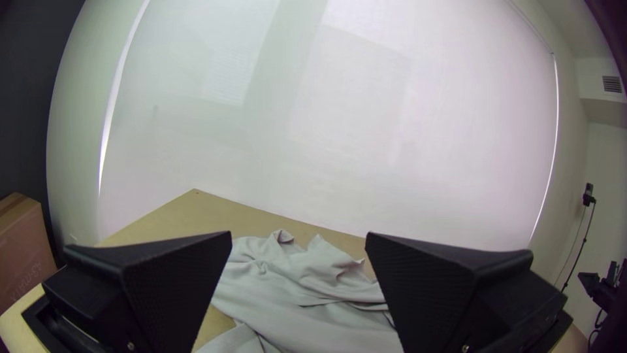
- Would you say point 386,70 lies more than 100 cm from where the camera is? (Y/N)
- N
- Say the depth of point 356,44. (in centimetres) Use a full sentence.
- From the viewpoint of this photo, point 356,44 is 50.3 cm away.
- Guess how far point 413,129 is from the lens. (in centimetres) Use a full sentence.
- Relative to the camera, point 413,129 sits at a depth of 54.4 cm.
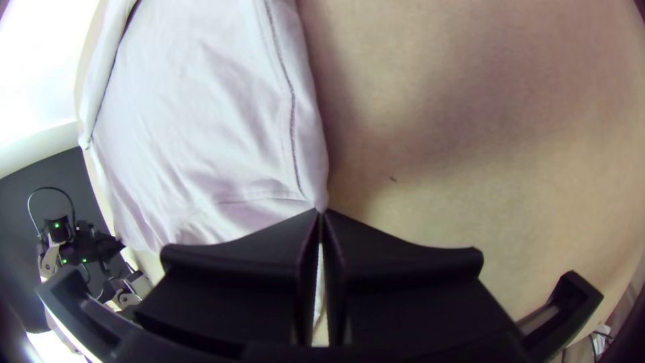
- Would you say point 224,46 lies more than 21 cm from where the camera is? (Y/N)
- N
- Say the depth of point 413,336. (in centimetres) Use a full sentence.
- From the viewpoint of this photo, point 413,336 is 2.6 cm away.
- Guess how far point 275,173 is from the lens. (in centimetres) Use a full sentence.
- Relative to the camera, point 275,173 sits at a depth of 12.2 cm.
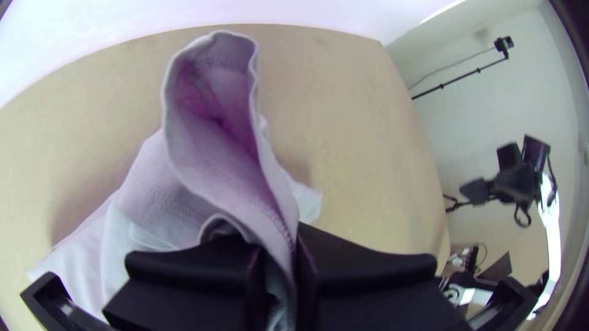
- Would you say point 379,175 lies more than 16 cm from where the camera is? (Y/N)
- Y
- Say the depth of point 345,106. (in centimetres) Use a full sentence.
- From the viewpoint of this photo, point 345,106 is 33.7 cm away.
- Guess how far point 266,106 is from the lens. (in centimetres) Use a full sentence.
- Relative to the camera, point 266,106 sits at a depth of 25.9 cm.
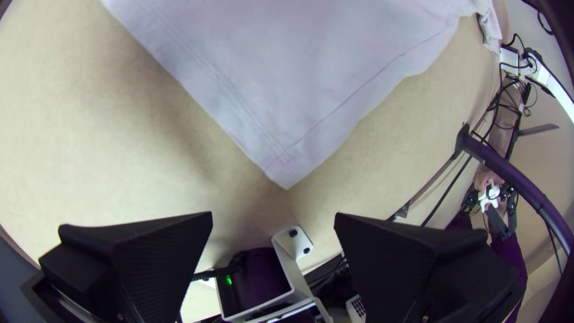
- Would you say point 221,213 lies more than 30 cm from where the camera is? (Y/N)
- N
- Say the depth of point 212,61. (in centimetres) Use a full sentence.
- From the viewpoint of this photo, point 212,61 is 9.3 cm away.
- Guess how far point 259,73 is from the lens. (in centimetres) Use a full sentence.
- Relative to the camera, point 259,73 sits at a depth of 10.4 cm.
